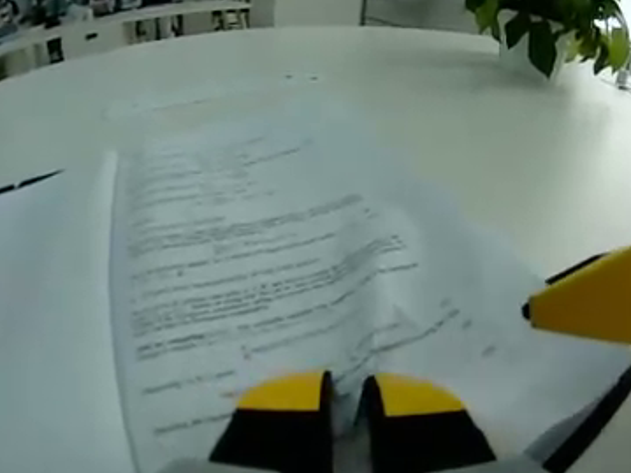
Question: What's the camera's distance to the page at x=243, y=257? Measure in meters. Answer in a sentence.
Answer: It's 0.173 metres away.

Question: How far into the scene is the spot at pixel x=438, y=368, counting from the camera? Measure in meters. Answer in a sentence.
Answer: The camera is 0.123 metres from the spot at pixel x=438, y=368.

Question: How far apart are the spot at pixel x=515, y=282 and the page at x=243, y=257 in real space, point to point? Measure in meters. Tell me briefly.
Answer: Looks like 0.129 metres.

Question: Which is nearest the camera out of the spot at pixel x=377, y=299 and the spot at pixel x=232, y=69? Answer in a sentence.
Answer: The spot at pixel x=377, y=299 is closer to the camera.

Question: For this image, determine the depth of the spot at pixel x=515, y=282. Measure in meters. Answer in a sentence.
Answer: Its depth is about 0.155 metres.

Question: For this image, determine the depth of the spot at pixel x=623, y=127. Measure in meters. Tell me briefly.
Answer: Maybe 0.409 metres.

